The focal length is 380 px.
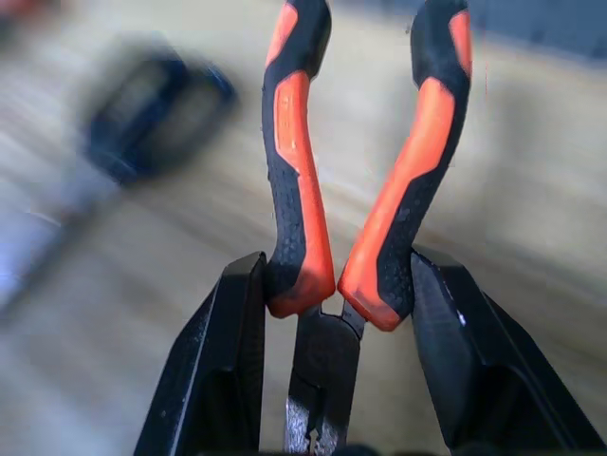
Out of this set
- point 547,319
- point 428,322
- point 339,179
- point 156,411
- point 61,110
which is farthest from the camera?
point 61,110

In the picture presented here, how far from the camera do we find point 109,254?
0.166 meters

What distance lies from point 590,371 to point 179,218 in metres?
0.161

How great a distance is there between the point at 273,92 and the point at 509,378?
0.261 ft

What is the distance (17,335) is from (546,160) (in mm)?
230

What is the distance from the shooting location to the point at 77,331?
0.156 metres

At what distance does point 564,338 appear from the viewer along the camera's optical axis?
0.119 meters

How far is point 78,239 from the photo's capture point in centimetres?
17.1

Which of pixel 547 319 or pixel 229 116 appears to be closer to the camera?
pixel 547 319

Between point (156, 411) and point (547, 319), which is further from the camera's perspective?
point (547, 319)

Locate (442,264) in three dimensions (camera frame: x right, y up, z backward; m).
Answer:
(0.032, -0.008, -0.082)

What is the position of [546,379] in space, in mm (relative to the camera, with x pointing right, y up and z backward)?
(42, -25, -62)

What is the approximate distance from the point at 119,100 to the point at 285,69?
5.49 inches

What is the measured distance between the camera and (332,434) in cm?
8.5

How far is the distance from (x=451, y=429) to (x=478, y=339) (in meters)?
0.021

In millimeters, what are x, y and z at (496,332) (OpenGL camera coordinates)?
(36, -19, -67)

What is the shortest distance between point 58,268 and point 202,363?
0.458 feet

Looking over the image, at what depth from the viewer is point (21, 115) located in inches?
8.27

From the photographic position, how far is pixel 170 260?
160 millimetres

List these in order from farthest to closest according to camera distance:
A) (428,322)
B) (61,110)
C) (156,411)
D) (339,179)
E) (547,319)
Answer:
(61,110)
(339,179)
(547,319)
(428,322)
(156,411)

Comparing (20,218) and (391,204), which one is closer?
(391,204)

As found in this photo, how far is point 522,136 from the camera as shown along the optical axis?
146mm

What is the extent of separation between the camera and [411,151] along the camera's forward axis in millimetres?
86
